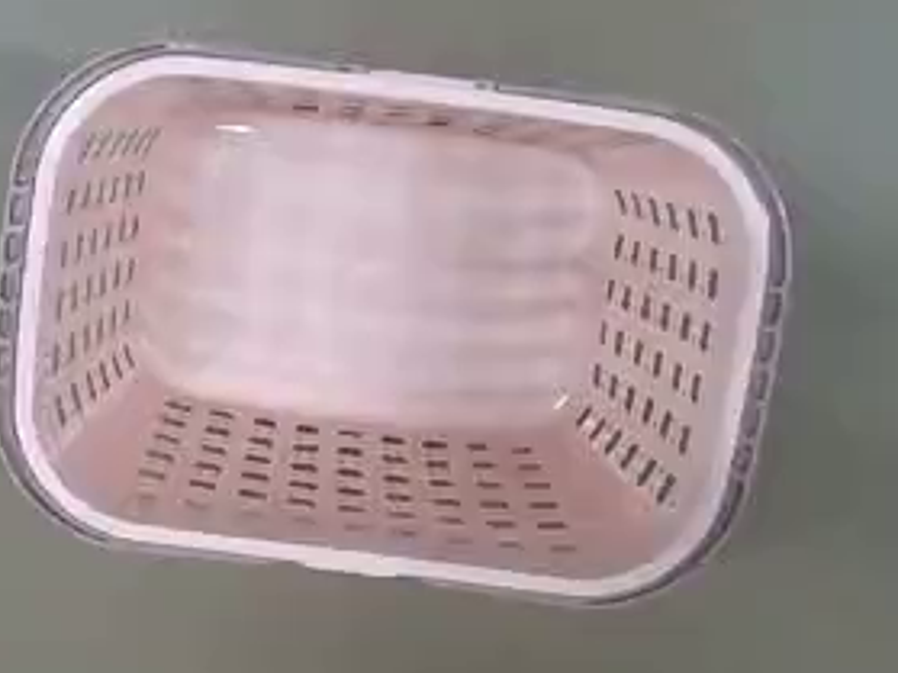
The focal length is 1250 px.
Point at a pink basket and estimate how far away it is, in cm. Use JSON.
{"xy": [85, 284], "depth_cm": 54.4}
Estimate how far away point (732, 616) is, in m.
0.682
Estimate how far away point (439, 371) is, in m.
0.656
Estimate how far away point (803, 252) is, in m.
0.650
